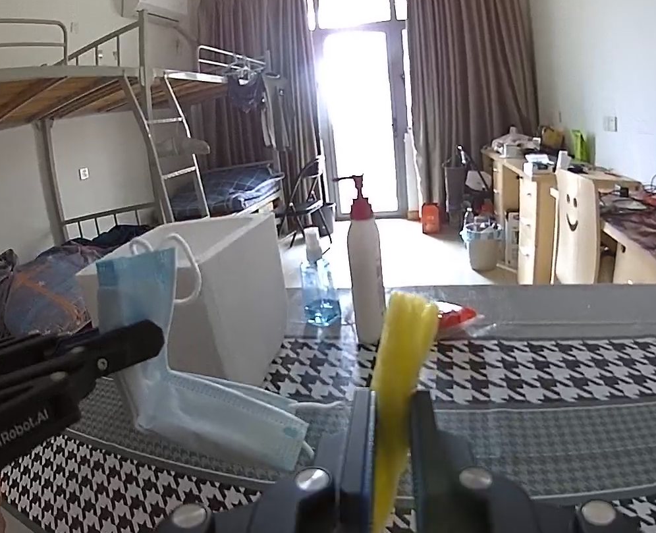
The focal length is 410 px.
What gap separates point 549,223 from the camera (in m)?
1.696

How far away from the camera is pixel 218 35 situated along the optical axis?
3.730 m

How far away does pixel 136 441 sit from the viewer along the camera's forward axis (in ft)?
1.163

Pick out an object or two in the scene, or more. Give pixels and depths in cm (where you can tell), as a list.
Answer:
- pump bottle (366, 271): 45.6 cm
- yellow foam net sleeve (401, 350)
- red packet (457, 318): 46.6 cm
- small blue spray bottle (320, 294): 53.9 cm

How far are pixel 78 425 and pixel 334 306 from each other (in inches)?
14.80

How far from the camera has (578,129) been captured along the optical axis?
2287 millimetres

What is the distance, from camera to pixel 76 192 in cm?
255.7

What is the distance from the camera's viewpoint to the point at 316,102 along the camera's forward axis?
12.369ft

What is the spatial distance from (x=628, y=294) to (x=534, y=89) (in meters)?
3.539

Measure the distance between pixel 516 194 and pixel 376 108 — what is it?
1.903 metres

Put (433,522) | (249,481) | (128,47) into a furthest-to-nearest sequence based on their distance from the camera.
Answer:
(128,47), (249,481), (433,522)

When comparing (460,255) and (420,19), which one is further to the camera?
(420,19)

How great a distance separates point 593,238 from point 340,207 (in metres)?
3.379

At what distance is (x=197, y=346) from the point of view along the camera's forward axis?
354 millimetres

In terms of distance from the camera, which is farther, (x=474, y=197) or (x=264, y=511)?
(x=474, y=197)

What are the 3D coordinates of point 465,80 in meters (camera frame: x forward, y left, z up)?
(3.376, -1.235, 1.794)

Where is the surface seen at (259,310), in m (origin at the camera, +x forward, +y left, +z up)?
(0.435, 0.076, -0.047)

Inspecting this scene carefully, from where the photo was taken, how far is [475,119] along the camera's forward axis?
347.4 cm
